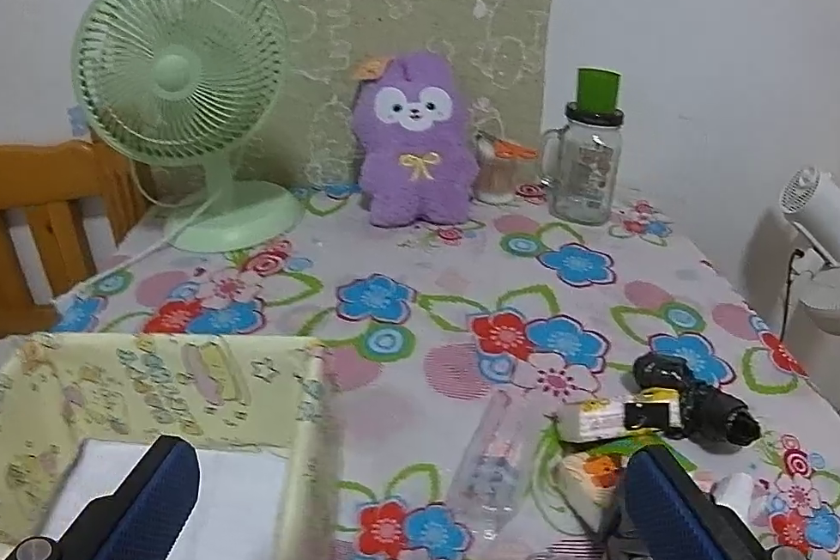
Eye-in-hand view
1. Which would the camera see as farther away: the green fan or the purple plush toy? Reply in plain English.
Given the green fan and the purple plush toy, the farther one from the lens is the purple plush toy.
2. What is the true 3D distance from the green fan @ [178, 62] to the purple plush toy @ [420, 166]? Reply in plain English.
The purple plush toy @ [420, 166] lies at a distance from the green fan @ [178, 62] of about 28.9 centimeters.
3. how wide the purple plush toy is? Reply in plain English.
The true width of the purple plush toy is 12.4 centimeters.
